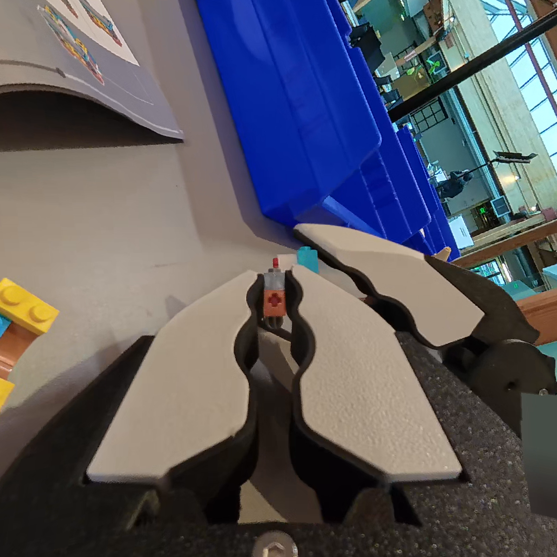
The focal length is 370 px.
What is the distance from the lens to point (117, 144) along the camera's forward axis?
0.189m

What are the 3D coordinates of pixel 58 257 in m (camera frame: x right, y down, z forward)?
(-0.080, -0.007, 0.136)

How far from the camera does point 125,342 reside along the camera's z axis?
145mm

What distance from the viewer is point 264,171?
0.299 metres

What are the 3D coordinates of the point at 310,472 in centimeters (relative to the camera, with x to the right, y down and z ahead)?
(0.6, 3.9, 7.2)

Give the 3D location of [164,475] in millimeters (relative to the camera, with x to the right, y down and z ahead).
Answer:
(-19, 34, 61)

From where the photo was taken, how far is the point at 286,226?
1.093 ft

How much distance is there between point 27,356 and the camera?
0.114 meters

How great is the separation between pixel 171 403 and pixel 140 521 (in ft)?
0.073

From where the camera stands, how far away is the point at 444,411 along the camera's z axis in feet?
0.241

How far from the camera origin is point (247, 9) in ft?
1.050

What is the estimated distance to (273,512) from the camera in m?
0.175

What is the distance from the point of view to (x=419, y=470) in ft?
0.205
